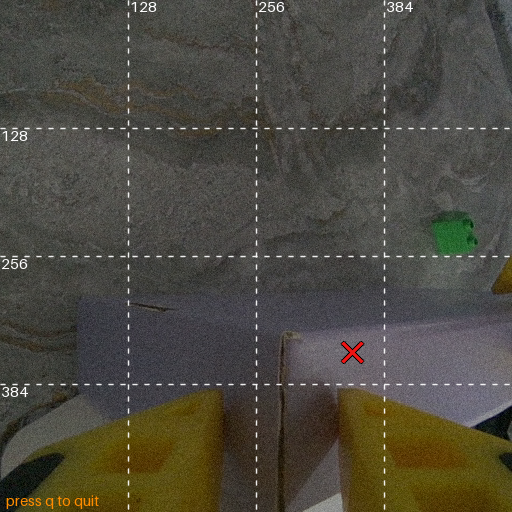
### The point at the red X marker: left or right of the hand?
right

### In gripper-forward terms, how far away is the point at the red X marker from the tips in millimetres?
8 mm

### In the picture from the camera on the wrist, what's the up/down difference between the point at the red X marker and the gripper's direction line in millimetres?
up by 11 mm

